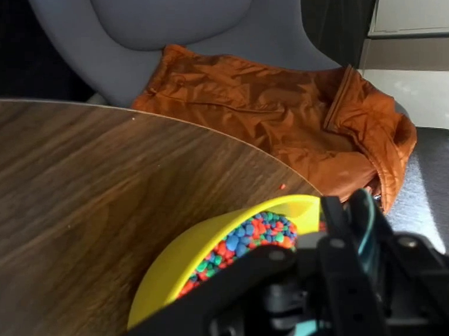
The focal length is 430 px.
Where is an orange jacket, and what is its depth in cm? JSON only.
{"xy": [274, 109], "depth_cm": 86.4}
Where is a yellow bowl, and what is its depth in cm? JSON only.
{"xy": [158, 271], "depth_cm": 22.7}
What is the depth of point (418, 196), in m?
1.543
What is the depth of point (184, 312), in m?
0.096
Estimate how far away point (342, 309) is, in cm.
9.1
